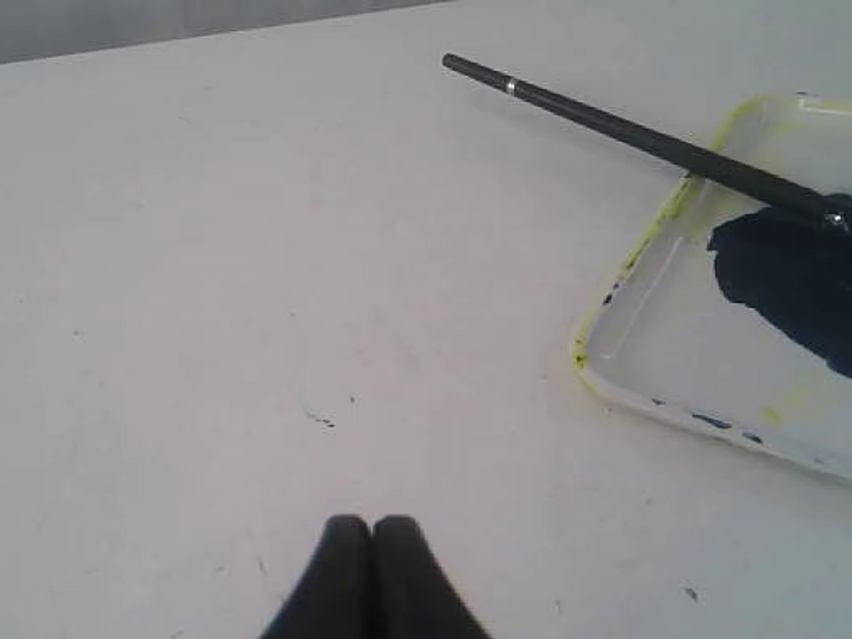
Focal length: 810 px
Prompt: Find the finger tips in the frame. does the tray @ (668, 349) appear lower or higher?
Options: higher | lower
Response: higher

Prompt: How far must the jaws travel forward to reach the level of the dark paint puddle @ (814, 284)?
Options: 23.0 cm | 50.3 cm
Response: 23.0 cm

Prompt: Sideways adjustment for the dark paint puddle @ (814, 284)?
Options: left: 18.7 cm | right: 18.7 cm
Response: right: 18.7 cm

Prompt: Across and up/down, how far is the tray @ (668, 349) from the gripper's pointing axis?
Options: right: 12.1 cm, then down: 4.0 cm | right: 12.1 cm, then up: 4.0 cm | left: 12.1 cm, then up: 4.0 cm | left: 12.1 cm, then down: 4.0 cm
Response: right: 12.1 cm, then down: 4.0 cm

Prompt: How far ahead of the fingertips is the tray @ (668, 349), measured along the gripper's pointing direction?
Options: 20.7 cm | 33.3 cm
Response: 20.7 cm

